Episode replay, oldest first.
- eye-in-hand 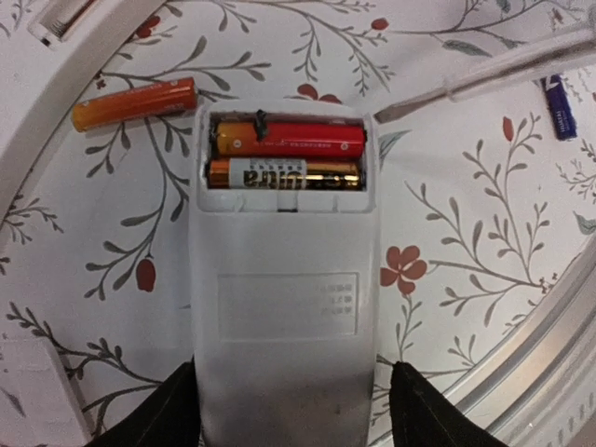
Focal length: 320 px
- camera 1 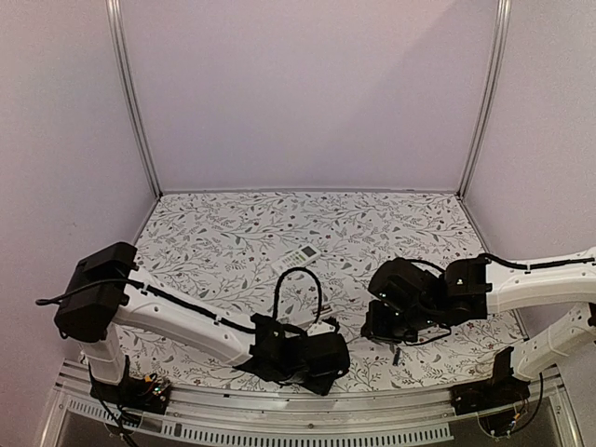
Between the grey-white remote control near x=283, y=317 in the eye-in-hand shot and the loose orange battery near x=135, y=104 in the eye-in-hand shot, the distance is 7.7 cm.
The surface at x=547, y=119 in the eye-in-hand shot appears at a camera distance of 11.8 cm.
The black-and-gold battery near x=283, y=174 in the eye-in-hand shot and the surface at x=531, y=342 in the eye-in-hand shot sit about 13.8 cm from each other.
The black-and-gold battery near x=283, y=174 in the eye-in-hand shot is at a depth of 8.6 cm.
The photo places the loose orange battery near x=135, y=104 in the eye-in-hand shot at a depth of 8.6 cm.
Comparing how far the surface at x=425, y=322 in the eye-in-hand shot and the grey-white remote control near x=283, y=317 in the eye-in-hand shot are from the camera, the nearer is the grey-white remote control near x=283, y=317 in the eye-in-hand shot.
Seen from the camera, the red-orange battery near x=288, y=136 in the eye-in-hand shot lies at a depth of 8.7 cm.
